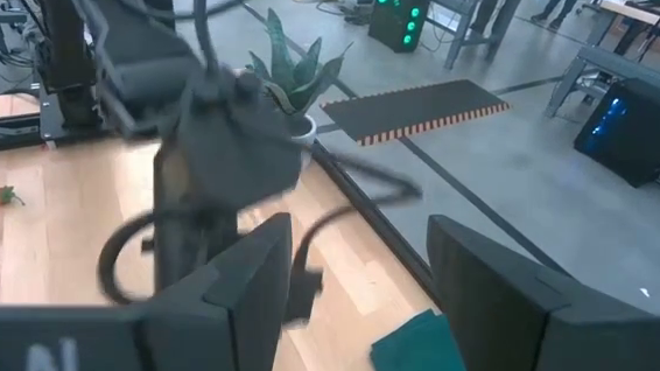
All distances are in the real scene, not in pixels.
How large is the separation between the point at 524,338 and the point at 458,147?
2.578 meters

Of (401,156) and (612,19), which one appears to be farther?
(612,19)

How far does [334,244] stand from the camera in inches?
22.22

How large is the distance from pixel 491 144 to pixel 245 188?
2679 millimetres

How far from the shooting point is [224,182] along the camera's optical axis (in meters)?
0.190

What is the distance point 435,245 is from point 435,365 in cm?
39.4

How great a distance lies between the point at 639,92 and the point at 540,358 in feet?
9.814

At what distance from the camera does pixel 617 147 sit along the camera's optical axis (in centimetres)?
250.1

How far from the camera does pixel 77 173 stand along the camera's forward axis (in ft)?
1.956

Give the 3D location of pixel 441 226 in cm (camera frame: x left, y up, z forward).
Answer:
(-2.8, -1.0, 9.8)

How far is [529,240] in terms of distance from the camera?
6.345 feet

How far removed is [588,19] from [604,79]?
11.179 feet

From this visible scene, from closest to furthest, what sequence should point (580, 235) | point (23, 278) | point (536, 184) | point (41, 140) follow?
1. point (23, 278)
2. point (41, 140)
3. point (580, 235)
4. point (536, 184)

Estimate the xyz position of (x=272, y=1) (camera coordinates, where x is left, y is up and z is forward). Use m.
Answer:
(0.674, 2.146, 4.339)

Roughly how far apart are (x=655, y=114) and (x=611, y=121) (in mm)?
243

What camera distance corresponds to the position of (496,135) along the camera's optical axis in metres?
2.693

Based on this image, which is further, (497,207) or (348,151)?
(348,151)

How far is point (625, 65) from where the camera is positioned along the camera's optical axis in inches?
100.24

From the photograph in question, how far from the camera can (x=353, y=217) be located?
2.011 ft

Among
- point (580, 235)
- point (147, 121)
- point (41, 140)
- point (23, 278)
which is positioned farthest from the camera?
point (580, 235)

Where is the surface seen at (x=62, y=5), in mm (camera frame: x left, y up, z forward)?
(354, 238, 480)

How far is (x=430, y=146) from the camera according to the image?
2462 millimetres

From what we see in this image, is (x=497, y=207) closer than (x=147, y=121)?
No
